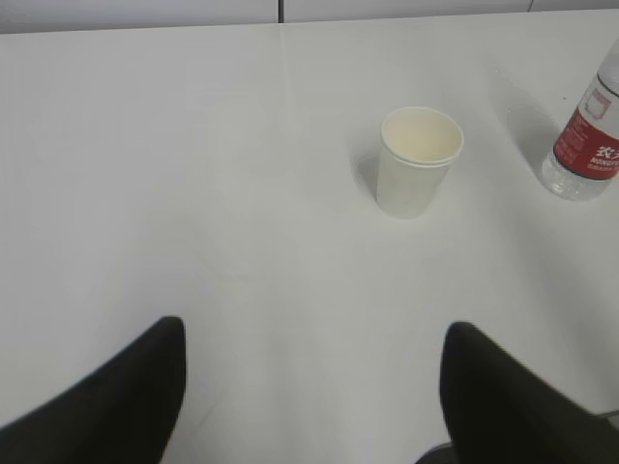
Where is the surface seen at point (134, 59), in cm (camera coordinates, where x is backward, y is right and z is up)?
(-60.1, -21.9, 19.7)

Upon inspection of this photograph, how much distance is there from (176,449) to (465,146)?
402 mm

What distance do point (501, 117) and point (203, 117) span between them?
0.34 metres

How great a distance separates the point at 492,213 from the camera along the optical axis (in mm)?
459

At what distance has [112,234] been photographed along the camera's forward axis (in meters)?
0.42

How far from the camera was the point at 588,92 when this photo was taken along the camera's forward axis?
0.41m

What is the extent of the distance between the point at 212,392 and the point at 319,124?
0.31m

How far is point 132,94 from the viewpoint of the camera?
1.819 feet

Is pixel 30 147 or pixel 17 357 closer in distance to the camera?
pixel 17 357

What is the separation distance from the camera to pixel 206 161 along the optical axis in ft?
1.60

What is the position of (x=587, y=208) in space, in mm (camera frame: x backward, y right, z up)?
(-468, 271, 8)

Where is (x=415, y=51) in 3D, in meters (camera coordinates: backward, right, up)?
(-0.644, 0.143, 0.222)

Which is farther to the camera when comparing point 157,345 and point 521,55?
point 521,55

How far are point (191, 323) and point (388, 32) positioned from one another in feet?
1.65

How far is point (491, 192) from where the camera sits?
1.566 ft

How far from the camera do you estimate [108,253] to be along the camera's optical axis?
1.342 ft

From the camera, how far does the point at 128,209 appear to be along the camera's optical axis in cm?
44.3

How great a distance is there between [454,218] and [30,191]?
0.40 meters

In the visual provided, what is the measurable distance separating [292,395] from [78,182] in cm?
29.1

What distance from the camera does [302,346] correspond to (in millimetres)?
363

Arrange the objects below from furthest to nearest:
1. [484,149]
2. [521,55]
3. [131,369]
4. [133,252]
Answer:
[521,55] > [484,149] > [133,252] > [131,369]

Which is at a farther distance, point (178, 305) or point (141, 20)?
point (141, 20)

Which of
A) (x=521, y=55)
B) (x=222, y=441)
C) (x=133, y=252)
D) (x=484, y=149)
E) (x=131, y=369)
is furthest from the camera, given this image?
(x=521, y=55)
